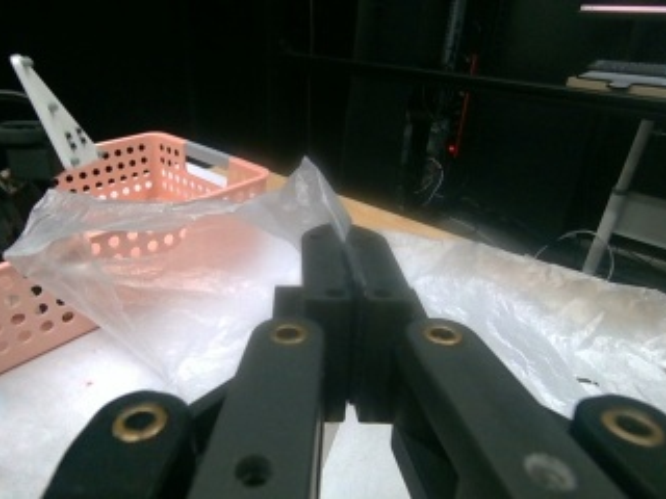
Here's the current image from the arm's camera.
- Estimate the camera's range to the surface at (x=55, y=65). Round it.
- roughly 1.0 m
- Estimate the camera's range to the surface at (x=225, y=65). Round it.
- roughly 1.4 m
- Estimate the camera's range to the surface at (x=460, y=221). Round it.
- roughly 1.9 m
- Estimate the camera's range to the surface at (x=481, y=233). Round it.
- roughly 1.9 m
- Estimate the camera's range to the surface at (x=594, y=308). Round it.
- roughly 0.4 m
